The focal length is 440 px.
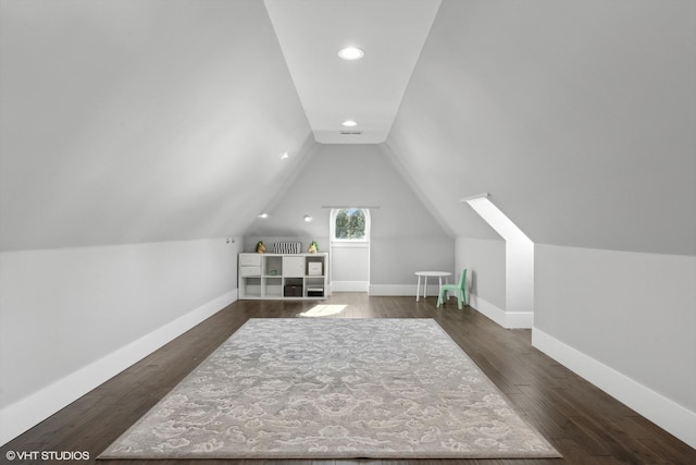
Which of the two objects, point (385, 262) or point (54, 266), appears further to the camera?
point (385, 262)

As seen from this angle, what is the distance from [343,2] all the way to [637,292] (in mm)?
2797

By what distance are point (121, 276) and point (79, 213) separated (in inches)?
42.5

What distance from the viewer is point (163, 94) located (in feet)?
8.54

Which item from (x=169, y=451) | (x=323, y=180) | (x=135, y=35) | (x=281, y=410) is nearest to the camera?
(x=135, y=35)

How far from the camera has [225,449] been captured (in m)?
2.41

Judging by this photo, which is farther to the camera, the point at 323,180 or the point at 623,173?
the point at 323,180

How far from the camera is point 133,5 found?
1870 mm

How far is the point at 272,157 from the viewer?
5.68 m

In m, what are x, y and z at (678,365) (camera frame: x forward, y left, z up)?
(2.65, -2.00, -0.80)

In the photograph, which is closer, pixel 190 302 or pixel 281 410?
pixel 281 410

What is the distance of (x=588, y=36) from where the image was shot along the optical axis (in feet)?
6.19

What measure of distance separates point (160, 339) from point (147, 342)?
0.30m

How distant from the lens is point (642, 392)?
2.94 metres

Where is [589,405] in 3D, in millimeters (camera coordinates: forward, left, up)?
(3076, -1701, -1215)

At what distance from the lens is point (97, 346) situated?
3455 mm

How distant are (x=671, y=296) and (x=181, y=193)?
3944mm

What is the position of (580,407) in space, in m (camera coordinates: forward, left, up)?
(3.04, -1.61, -1.22)

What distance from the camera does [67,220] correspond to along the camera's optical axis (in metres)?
2.88

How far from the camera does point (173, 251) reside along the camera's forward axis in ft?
16.5

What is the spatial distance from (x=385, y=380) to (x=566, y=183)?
2025 millimetres

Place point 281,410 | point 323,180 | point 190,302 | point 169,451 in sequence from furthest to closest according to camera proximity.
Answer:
1. point 323,180
2. point 190,302
3. point 281,410
4. point 169,451

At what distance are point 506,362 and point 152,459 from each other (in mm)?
3096
